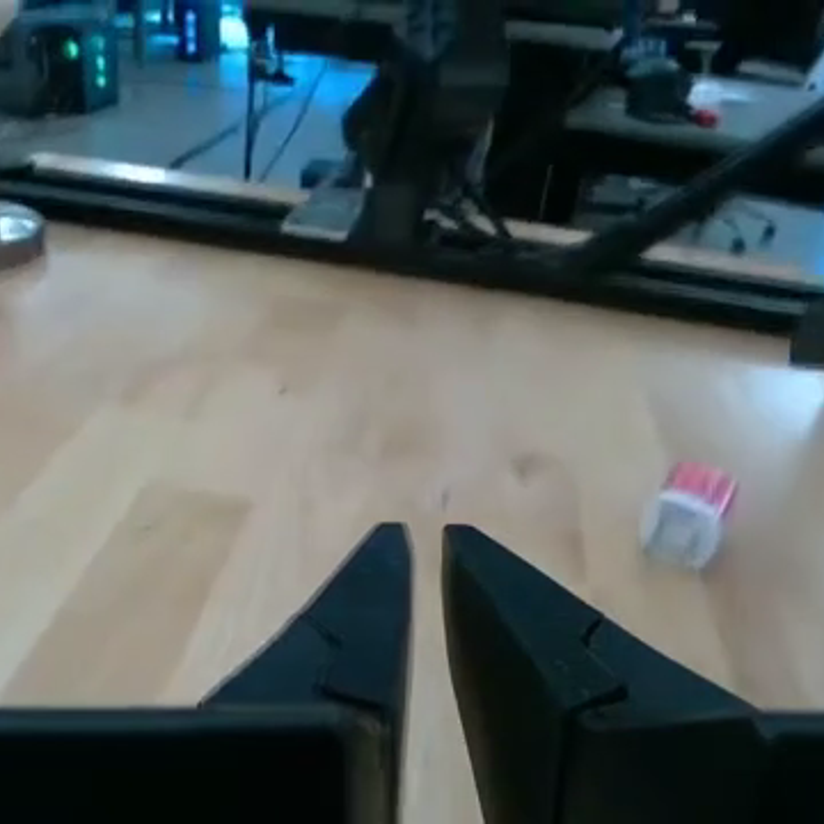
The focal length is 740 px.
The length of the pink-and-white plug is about 1.7 inches.
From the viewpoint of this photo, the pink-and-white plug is 11.5 inches away.
